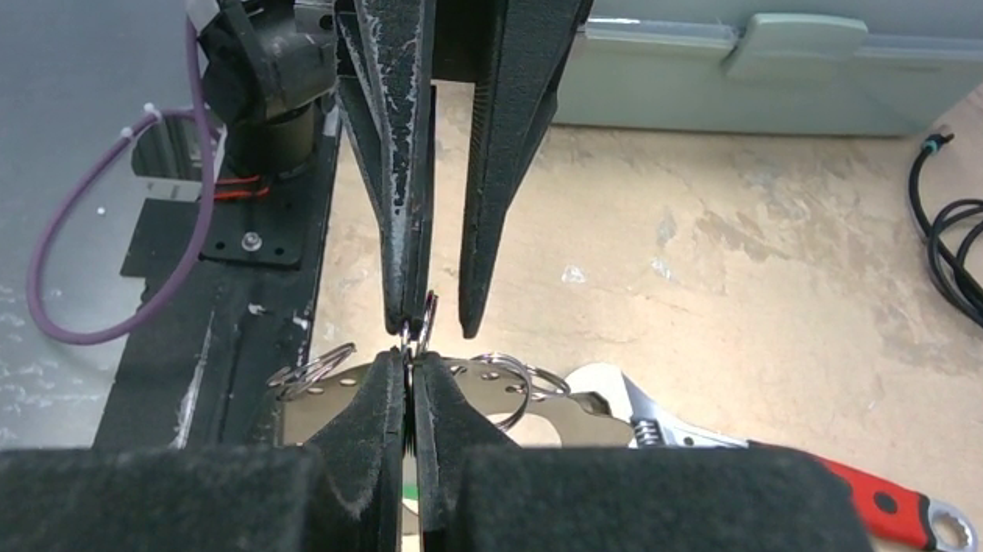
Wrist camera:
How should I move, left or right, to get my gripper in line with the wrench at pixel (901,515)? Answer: Right
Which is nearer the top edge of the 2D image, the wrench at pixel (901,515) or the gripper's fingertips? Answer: The gripper's fingertips
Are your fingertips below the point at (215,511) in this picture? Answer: No
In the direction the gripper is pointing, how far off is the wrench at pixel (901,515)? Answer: Approx. 6.1 cm
